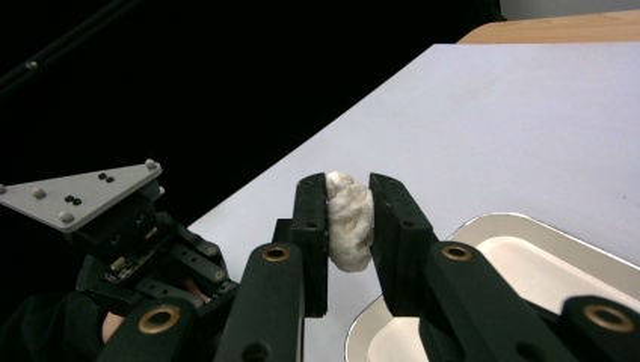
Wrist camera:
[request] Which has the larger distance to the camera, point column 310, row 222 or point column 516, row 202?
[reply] point column 516, row 202
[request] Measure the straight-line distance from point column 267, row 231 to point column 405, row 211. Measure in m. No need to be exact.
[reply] 0.33 m
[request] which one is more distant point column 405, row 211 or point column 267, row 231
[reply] point column 267, row 231
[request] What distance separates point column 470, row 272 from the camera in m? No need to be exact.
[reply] 0.06 m
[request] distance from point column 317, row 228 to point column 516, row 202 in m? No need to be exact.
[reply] 0.22 m
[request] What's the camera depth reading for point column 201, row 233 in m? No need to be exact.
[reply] 0.48 m
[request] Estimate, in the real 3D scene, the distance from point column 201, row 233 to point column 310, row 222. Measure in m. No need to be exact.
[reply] 0.44 m
